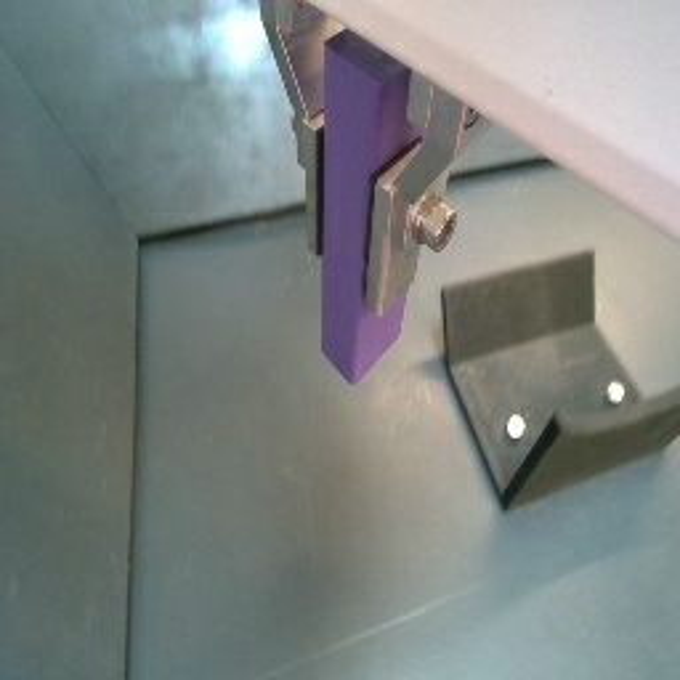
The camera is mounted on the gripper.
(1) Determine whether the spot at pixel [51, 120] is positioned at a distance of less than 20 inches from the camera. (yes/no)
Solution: yes
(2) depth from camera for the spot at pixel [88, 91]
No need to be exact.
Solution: about 12 inches
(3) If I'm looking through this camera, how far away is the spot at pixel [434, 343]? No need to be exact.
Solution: about 12 inches
